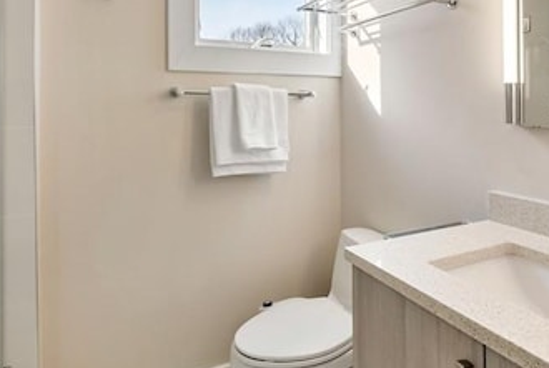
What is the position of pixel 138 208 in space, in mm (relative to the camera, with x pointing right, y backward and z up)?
(-529, -1740, -78)

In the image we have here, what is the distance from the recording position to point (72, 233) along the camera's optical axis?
1.66 m

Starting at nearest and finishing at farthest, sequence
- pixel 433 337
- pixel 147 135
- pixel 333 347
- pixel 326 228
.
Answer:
pixel 433 337
pixel 333 347
pixel 147 135
pixel 326 228

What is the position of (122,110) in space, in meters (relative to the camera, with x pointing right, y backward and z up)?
(-0.59, -1.65, 0.30)

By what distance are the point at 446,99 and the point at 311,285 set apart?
1.13 metres

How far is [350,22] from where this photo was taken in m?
1.85

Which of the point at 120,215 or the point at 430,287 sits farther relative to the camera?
the point at 120,215

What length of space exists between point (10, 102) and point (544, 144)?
1.66 m

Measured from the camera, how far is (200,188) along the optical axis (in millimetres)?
1829

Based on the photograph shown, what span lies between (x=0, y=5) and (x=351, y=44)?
4.53 ft

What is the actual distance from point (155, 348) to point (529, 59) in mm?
1734

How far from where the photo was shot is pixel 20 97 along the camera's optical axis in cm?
142

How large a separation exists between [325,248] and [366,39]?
1028 millimetres

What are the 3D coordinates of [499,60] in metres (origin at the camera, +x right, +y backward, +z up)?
(0.70, -1.20, 0.38)

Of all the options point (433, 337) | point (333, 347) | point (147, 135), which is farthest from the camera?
point (147, 135)

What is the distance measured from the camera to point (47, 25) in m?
1.50

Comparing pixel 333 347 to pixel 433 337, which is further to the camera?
pixel 333 347

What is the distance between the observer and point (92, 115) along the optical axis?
1.62 m

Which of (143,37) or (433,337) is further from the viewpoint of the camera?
(143,37)

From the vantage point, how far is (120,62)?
1.61m

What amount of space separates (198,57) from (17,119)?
68 centimetres

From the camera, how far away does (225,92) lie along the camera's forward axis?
171cm

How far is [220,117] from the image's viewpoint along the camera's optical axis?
1715mm
